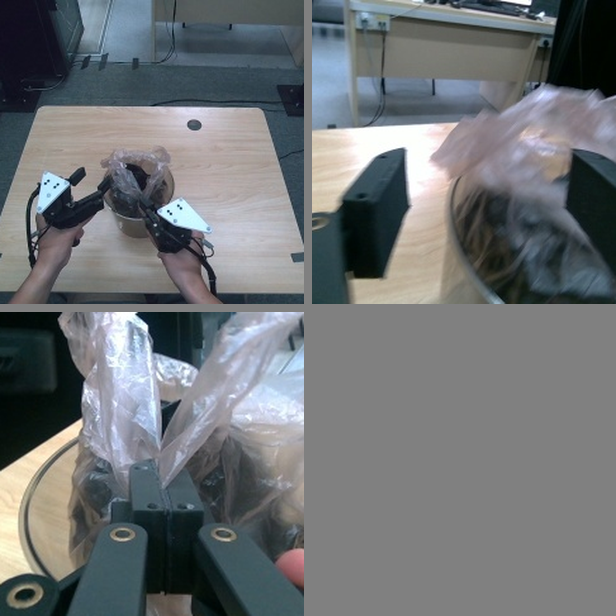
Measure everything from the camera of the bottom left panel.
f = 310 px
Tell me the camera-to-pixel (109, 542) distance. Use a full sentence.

Along the camera's viewing axis, pixel (109, 542) is 68 mm out.

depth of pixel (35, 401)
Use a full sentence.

In this image, the depth of pixel (35, 401) is roughly 1313 mm.

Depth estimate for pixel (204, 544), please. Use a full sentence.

Looking through the camera, pixel (204, 544) is about 69 mm away.

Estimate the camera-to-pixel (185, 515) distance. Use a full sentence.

From where the picture was taken, pixel (185, 515) is about 81 mm away.

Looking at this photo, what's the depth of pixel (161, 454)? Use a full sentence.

Relative to the camera, pixel (161, 454) sits at a depth of 121 mm.

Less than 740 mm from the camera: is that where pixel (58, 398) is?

No

